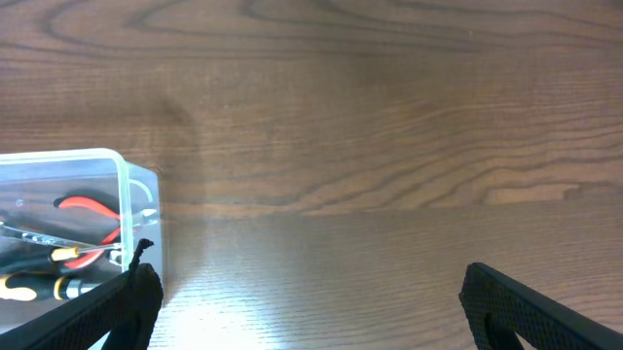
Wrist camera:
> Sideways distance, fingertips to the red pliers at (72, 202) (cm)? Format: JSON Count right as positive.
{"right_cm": -26.7}
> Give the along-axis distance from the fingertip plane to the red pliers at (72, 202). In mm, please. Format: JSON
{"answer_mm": 232}
